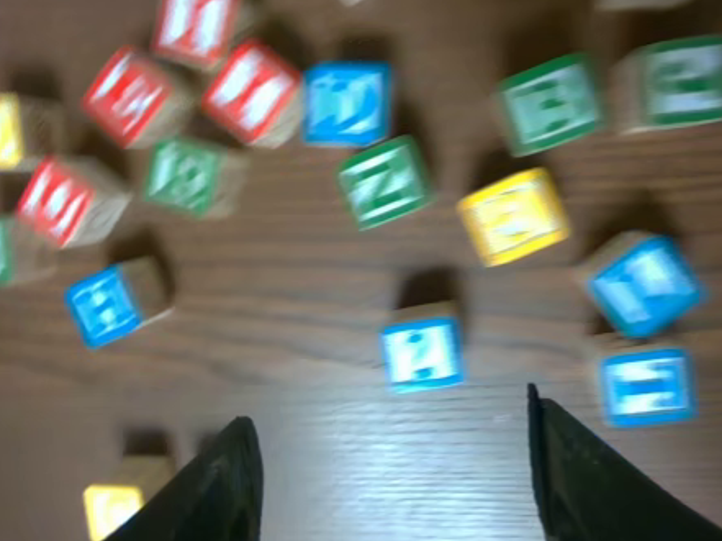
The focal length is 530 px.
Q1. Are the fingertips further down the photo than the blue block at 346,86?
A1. yes

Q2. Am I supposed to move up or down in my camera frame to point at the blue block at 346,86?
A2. up

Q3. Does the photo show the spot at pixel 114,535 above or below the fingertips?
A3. below

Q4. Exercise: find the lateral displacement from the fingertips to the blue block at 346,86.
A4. 14 millimetres to the left

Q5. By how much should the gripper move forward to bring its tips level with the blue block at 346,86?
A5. about 149 millimetres

